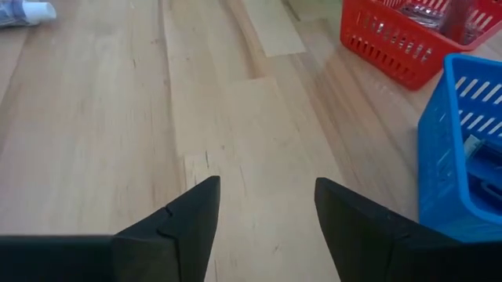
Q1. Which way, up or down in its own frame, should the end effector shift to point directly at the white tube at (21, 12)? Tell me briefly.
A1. Shift up.

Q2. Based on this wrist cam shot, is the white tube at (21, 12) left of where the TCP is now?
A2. Yes

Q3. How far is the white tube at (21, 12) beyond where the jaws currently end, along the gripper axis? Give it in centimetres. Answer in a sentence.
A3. Only counting the approach direction, the white tube at (21, 12) is forward of the fingertip plane by 18.2 centimetres.

